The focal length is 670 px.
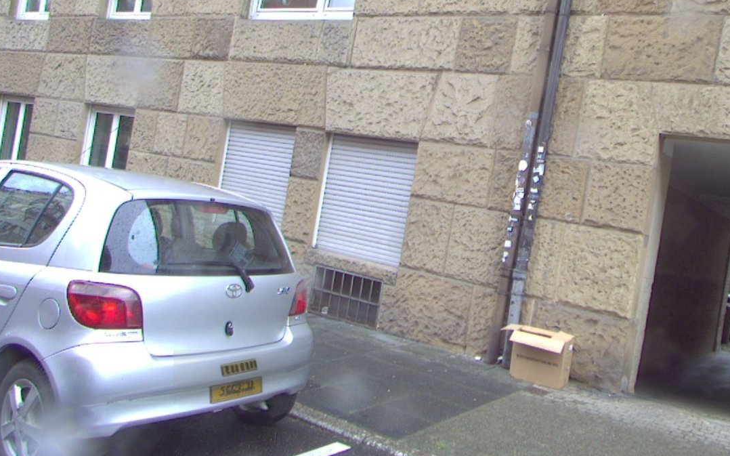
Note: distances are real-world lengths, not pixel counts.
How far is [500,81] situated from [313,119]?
259 cm

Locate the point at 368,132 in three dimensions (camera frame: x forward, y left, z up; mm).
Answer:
(7941, -64, 1086)

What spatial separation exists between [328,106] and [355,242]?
1669 millimetres

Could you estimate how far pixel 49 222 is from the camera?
4133 mm

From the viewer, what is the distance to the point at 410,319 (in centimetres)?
740

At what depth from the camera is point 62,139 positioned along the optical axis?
1197cm

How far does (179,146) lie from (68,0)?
4169mm

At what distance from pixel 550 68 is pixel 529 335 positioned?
2.58 metres

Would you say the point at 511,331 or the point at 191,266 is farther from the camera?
the point at 511,331

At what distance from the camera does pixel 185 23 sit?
10233mm

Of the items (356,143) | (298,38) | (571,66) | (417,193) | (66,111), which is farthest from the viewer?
(66,111)

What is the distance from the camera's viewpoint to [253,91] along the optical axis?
9234 mm

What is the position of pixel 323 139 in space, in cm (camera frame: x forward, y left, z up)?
(840, 49, 105)

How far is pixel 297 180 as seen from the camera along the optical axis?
864cm

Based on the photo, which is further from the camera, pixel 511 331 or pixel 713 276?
pixel 713 276

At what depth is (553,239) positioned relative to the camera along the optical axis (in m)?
6.40

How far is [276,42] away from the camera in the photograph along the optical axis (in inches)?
355

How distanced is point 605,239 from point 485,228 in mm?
1290

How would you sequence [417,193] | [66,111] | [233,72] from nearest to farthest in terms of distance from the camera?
[417,193] → [233,72] → [66,111]

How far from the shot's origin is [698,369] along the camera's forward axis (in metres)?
10.5

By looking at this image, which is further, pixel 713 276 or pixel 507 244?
pixel 713 276

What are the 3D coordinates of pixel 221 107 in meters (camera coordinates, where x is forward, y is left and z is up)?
(9.62, 1.96, 1.62)

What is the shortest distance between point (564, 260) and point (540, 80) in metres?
1.75
